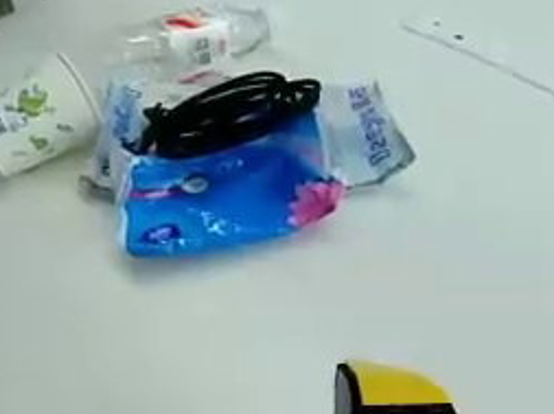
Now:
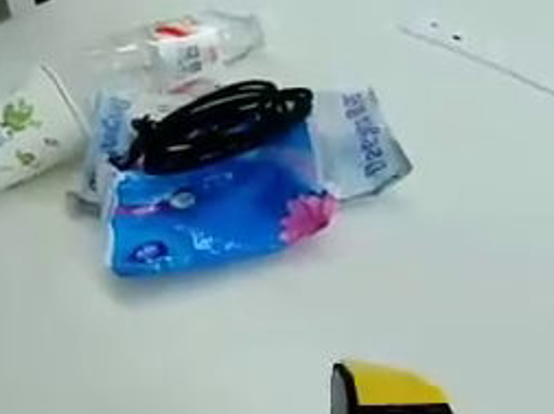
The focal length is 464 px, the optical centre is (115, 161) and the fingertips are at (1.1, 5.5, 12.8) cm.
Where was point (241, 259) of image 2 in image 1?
[251, 242]
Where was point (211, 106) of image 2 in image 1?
[222, 96]
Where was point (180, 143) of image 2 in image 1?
[192, 130]
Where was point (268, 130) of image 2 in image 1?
[277, 118]
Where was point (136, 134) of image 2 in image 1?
[148, 122]
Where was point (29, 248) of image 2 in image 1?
[41, 231]
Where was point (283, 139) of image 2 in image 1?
[291, 128]
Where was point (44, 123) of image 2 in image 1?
[58, 110]
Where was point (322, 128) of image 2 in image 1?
[330, 118]
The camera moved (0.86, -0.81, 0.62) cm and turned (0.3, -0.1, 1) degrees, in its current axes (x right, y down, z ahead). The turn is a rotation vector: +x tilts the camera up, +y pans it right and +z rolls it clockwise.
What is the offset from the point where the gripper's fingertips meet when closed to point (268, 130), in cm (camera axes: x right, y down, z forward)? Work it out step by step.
In image 1: (277, 118)
Lens distortion: too large to triangulate
Depth by eye ≈ 24.9 cm
Right of the camera ≈ 8.5 cm
Down from the camera ≈ -1.7 cm
Offset = (right, down, depth) − fingertips = (8.5, -1.7, 24.9) − (1.1, 5.5, 12.8) = (7.4, -7.2, 12.1) cm
Is that point where the fingertips would close? no
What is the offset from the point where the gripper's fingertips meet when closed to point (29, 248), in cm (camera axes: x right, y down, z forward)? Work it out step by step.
In image 1: (41, 231)
Lens distortion: too large to triangulate
Depth by eye ≈ 28.7 cm
Right of the camera ≈ -5.5 cm
Down from the camera ≈ 5.5 cm
Offset = (right, down, depth) − fingertips = (-5.5, 5.5, 28.7) − (1.1, 5.5, 12.8) = (-6.6, 0.0, 15.9) cm
Is that point where the fingertips would close? no
